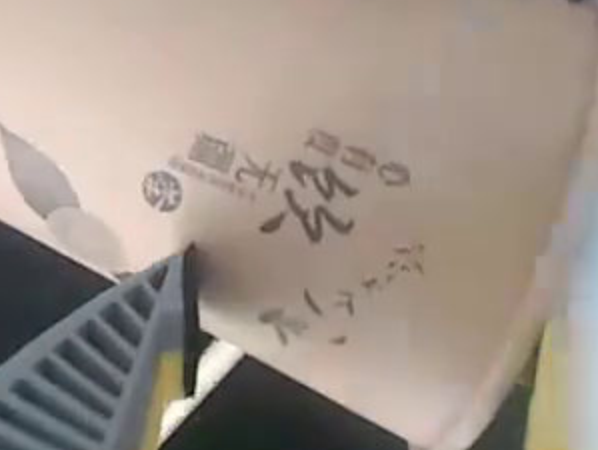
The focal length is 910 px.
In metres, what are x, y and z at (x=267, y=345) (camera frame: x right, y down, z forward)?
(-0.005, 0.017, 0.135)

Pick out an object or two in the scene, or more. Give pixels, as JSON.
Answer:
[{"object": "paper cup", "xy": [275, 183]}]

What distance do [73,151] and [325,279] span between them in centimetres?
4.5

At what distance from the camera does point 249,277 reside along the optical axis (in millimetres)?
127

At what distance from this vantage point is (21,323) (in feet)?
0.631

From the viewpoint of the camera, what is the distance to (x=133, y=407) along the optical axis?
0.334ft

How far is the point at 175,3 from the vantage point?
0.430 feet

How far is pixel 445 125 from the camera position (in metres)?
0.116

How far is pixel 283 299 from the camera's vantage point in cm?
12.8

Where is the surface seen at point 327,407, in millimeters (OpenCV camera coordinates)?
(6, 38, 193)

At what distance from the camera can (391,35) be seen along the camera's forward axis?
0.388 ft

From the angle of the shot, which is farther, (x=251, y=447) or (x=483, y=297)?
(x=251, y=447)

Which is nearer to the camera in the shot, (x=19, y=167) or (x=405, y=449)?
(x=19, y=167)

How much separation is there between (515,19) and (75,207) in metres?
0.072

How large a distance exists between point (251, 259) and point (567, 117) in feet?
0.149

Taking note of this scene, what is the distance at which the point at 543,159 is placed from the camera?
0.113 meters

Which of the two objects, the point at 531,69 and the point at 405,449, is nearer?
the point at 531,69

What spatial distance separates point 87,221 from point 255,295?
0.032 metres
